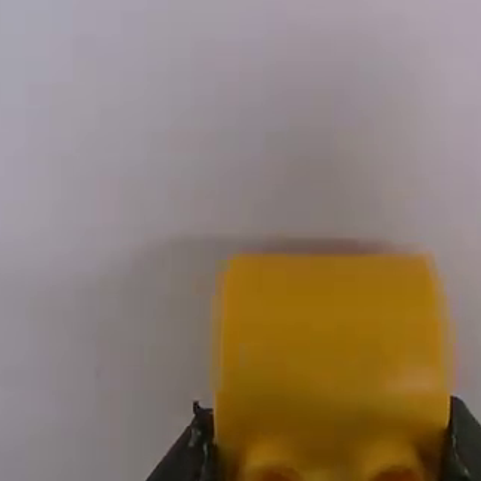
Looking at this frame, how far are the fingertips from the yellow block at (331,336)? [centimetres] Don't use digits.
Three centimetres.

